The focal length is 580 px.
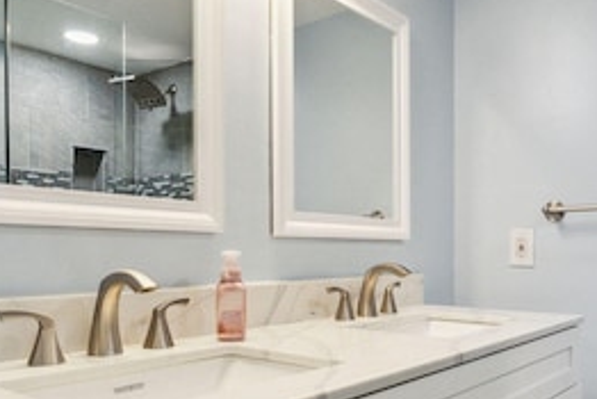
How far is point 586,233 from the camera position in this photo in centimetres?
174

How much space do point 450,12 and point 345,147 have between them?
0.84 metres

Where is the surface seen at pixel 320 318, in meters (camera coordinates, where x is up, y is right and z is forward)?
(-0.31, 0.07, 1.47)

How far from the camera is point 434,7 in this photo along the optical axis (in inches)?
81.1

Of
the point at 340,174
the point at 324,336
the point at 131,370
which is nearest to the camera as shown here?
the point at 131,370

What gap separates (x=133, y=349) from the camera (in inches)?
42.5

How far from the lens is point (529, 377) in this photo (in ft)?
3.91

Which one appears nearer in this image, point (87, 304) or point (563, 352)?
point (87, 304)

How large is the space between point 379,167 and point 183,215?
0.73 meters

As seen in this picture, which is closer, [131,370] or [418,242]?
[131,370]

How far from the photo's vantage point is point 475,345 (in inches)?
39.8

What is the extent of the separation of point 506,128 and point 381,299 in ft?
2.64

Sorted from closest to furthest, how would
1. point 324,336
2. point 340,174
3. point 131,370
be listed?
1. point 131,370
2. point 324,336
3. point 340,174

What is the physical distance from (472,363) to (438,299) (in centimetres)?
100

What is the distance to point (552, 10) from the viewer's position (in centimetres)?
190

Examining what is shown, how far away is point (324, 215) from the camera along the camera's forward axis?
1567mm

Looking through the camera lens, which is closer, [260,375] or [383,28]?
[260,375]

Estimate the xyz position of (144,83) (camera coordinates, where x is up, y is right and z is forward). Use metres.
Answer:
(0.22, -0.28, 1.22)

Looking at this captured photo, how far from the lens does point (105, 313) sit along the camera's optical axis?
40.3 inches

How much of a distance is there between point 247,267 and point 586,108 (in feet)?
3.93

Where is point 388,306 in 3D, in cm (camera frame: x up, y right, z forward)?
(-30, 26, 159)

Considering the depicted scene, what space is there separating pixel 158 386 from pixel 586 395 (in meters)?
1.39

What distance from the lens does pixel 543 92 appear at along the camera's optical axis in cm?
189
